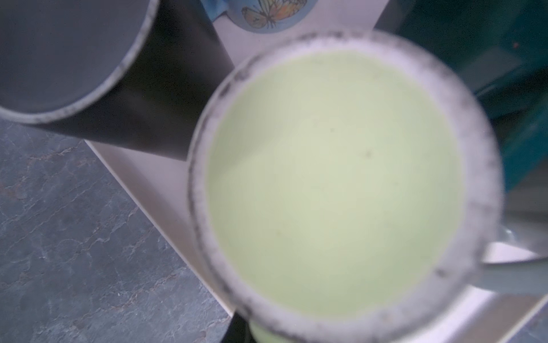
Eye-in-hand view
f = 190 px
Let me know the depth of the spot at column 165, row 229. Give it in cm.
14.8
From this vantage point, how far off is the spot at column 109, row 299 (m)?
0.160
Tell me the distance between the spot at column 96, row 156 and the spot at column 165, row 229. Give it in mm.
91
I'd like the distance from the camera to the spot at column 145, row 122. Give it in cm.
7.2
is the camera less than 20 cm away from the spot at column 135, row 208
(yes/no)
yes
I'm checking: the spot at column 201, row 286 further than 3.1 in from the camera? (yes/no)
yes
